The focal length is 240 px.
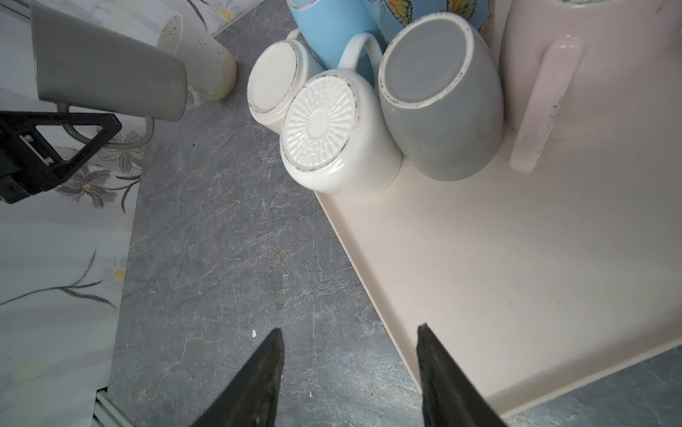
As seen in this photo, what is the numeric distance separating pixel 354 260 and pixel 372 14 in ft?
0.62

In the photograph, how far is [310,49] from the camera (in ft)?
0.78

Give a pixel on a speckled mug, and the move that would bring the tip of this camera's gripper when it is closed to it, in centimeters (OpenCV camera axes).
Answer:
(198, 55), offset (-21.9, -25.9, 25.9)

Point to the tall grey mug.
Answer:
[106, 70]

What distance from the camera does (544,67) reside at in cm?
11.8

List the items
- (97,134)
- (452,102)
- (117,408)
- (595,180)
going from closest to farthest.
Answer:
(452,102)
(595,180)
(97,134)
(117,408)

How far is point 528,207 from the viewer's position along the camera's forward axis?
0.592ft

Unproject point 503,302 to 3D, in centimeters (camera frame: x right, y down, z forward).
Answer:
(11.8, 6.7, 18.0)

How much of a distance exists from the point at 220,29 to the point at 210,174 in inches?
12.76

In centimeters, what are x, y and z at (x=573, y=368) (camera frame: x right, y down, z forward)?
(14.7, 9.7, 15.5)

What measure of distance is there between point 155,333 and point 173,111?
414 mm

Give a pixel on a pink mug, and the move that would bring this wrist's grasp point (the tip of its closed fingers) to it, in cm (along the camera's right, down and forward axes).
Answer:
(571,55), offset (10.3, -11.5, 1.5)

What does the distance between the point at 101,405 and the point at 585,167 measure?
2.909 ft

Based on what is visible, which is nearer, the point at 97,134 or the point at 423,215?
the point at 423,215

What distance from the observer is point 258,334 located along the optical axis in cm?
31.3

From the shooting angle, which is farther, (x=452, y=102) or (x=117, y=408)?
(x=117, y=408)

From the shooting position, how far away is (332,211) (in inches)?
10.58

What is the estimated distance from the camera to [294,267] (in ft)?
0.98

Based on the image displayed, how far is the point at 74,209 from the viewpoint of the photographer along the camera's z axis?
20.58 inches

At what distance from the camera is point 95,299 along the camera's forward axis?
54.4cm
